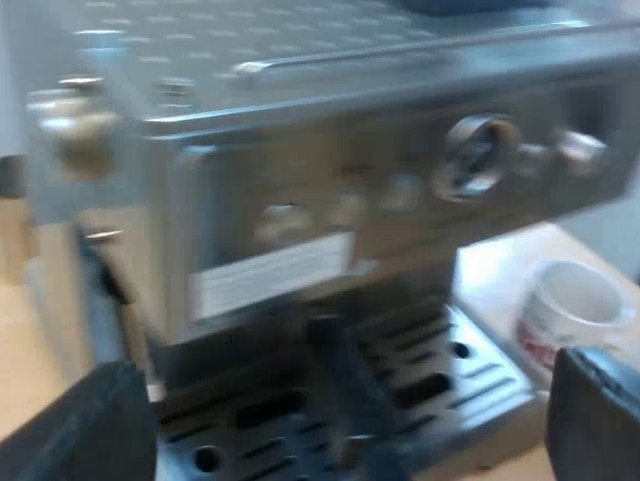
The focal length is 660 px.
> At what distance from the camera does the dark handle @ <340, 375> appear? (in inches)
I'd estimate 11.6 in.
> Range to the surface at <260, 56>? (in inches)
Looks like 10.1 in.
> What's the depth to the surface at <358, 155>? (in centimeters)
That's 25.4 cm.
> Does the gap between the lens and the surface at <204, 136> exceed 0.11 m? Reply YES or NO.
YES
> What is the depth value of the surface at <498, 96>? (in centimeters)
28.0 cm from the camera.
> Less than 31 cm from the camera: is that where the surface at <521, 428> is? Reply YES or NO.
NO
